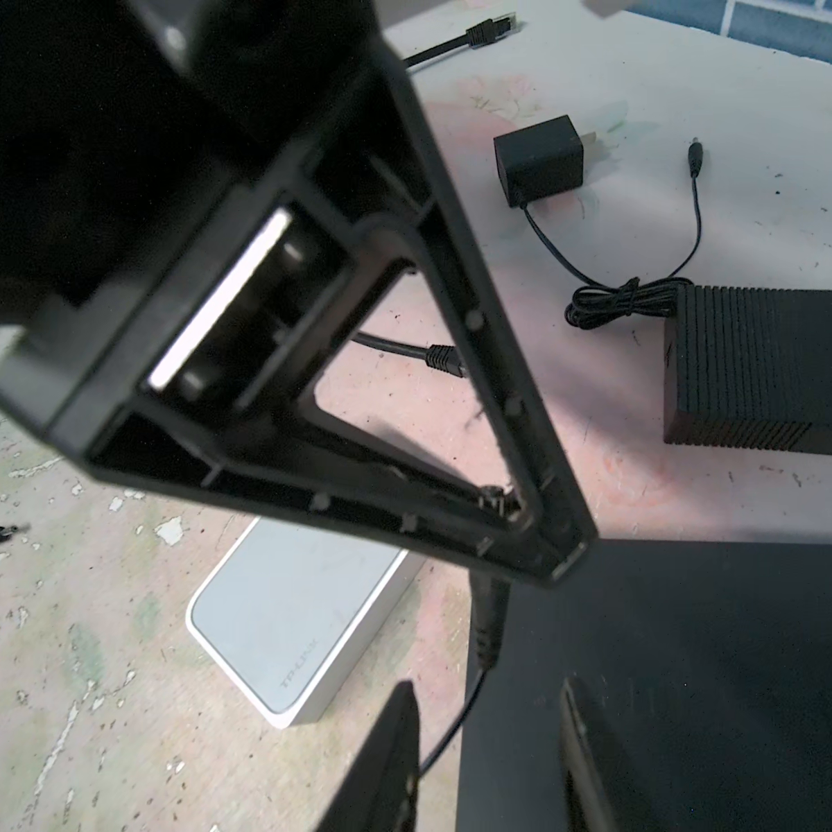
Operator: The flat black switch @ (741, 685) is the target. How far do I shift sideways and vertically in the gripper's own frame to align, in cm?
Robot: Go 8.9 centimeters to the right and 5.5 centimeters down.
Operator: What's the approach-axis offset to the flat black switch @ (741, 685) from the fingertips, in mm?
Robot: 44 millimeters forward.
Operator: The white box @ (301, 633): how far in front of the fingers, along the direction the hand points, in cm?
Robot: 7.3 centimeters or so.
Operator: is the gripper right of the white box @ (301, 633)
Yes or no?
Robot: yes
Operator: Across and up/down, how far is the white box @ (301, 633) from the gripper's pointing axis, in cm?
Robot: The alignment correction needed for the white box @ (301, 633) in the tool frame is 7.0 centimeters to the left and 6.4 centimeters down.
